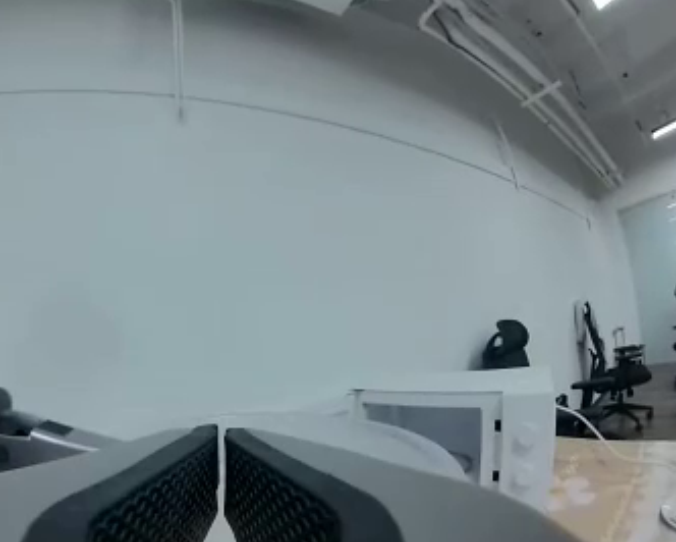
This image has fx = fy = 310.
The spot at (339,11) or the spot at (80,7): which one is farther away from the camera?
spot at (339,11)

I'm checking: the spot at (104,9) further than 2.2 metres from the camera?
No.

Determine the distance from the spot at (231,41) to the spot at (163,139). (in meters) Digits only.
0.73

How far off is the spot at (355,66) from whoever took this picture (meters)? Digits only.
1.71

